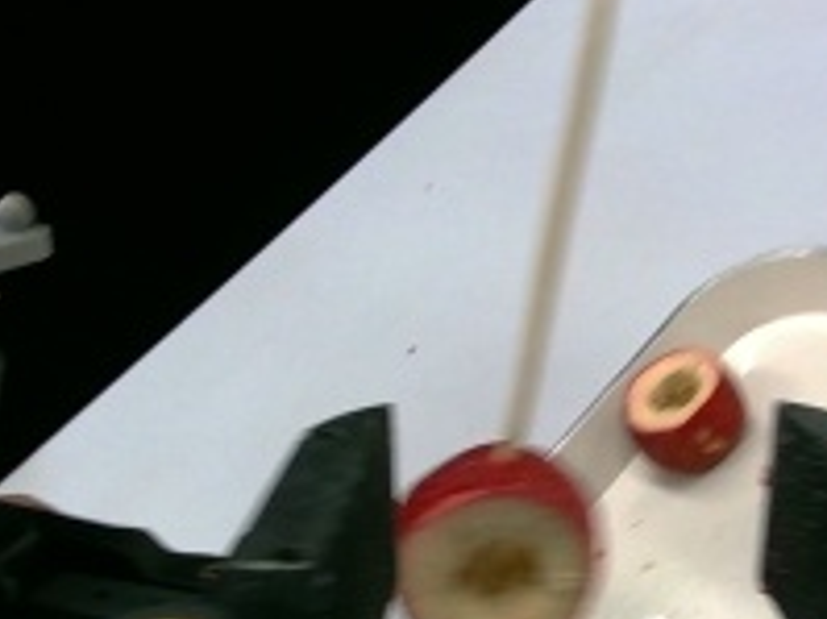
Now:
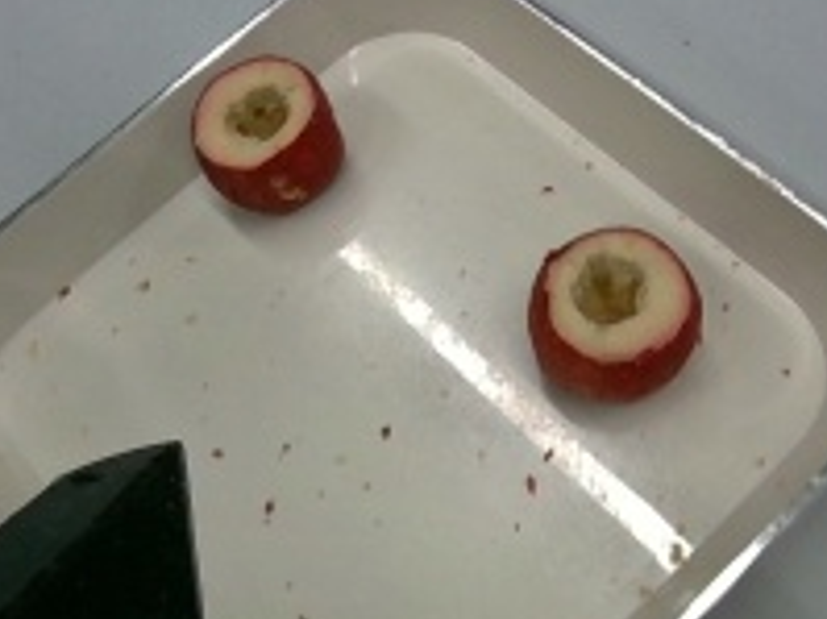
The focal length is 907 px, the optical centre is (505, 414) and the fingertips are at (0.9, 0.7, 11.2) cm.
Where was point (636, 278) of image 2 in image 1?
out of view
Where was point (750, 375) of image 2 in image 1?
out of view
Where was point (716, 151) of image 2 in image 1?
out of view
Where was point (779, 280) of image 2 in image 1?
out of view
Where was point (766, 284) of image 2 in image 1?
out of view
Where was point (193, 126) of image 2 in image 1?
[625, 412]
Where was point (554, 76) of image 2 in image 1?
out of view
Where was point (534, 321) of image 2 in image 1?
out of view
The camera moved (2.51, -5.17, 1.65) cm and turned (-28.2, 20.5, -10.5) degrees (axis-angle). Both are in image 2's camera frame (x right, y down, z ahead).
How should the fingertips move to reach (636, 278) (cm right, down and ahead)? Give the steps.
Match in image 1: out of view, so can't triangulate
Depth by eye ≈ 16.1 cm
Right of the camera = (x - centre x) × depth / focal length = (636 - 505) × 16.1 / 907 = 2.3 cm
Down from the camera = (y - centre y) × depth / focal length = (278 - 414) × 16.1 / 907 = -2.4 cm
From the fingertips = (right, down, depth) - fingertips = (2.3, -2.4, 16.1) - (0.9, 0.7, 11.2) = (1.4, -3.1, 4.9) cm
Would closing now pinch that exact spot? no
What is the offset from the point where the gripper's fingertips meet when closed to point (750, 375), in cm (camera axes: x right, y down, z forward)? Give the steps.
Match in image 1: out of view, so can't triangulate
Depth by eye ≈ 16.8 cm
Right of the camera = (x - centre x) × depth / focal length = (750 - 505) × 16.8 / 907 = 4.5 cm
Down from the camera = (y - centre y) × depth / focal length = (375 - 414) × 16.8 / 907 = -0.7 cm
From the fingertips = (right, down, depth) - fingertips = (4.5, -0.7, 16.8) - (0.9, 0.7, 11.2) = (3.6, -1.4, 5.6) cm
Would closing now pinch that exact spot? no
